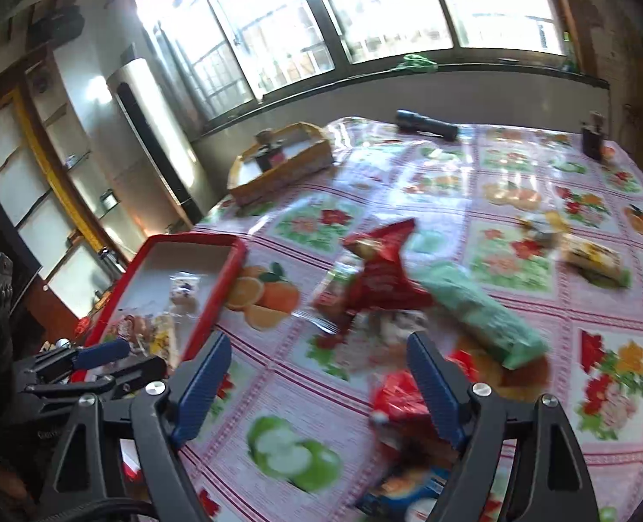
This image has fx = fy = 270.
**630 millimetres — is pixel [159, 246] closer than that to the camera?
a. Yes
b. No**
a

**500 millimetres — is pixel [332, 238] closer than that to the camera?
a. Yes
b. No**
a

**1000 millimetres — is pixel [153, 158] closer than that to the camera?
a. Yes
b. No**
b

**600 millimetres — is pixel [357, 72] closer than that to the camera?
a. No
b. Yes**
a

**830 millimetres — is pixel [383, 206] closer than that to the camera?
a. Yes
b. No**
a

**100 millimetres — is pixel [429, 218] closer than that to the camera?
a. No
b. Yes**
a

